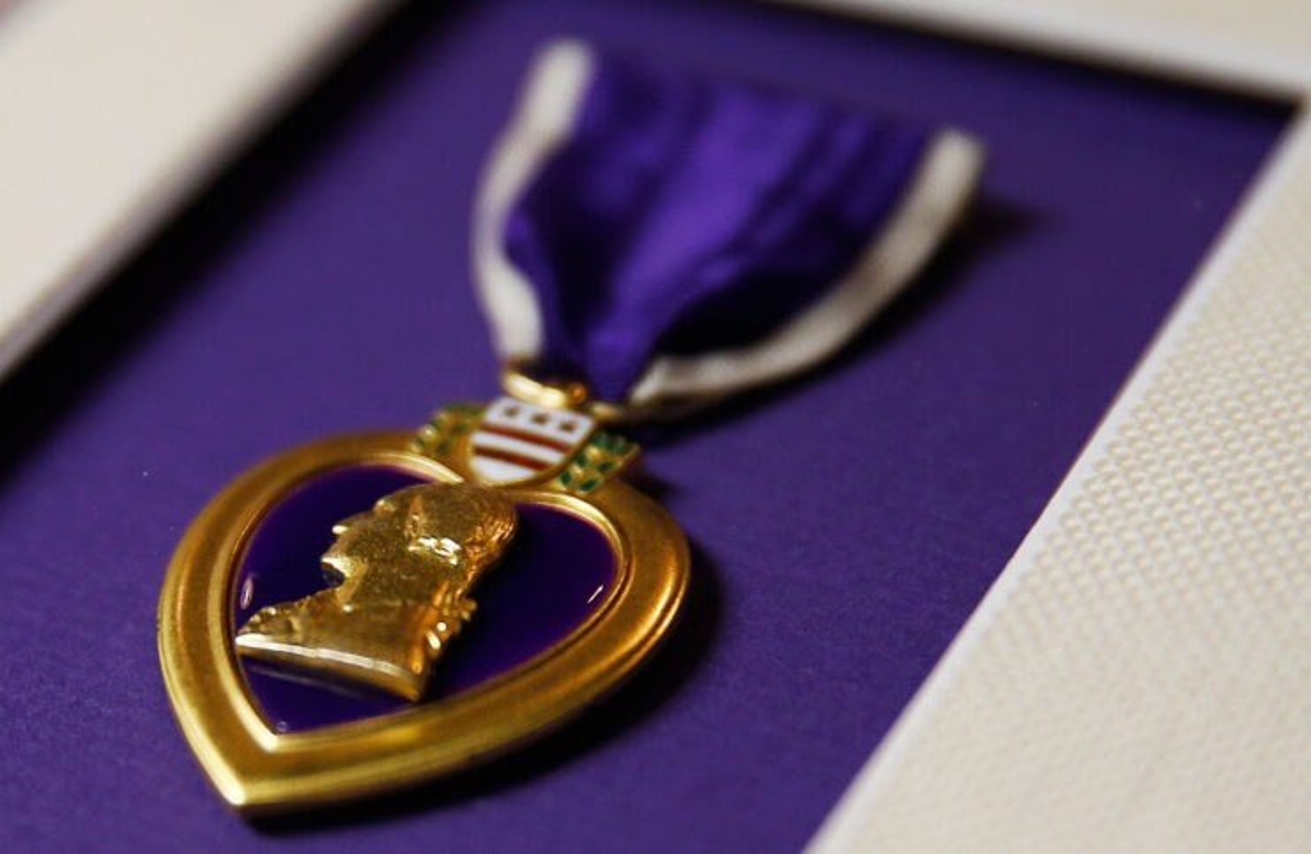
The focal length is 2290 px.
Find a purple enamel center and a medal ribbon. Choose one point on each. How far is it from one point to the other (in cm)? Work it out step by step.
Purple enamel center: pixel (485, 646), depth ≈ 14.1 cm
Medal ribbon: pixel (697, 227), depth ≈ 17.6 cm
Gap across the image ≈ 3.2 cm
Depth gap = 17.6 − 14.1 = 3.5 cm
Straight-line distance = √(gap across the image² + depth gap²) = √(3.2² + 3.5²) = 4.7 cm
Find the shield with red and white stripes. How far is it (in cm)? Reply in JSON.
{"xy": [524, 441], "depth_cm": 15.3}
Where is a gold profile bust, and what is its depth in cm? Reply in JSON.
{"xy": [390, 589], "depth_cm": 14.2}
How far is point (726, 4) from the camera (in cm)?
20.5
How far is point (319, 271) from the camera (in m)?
0.176
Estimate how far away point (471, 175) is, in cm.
18.6
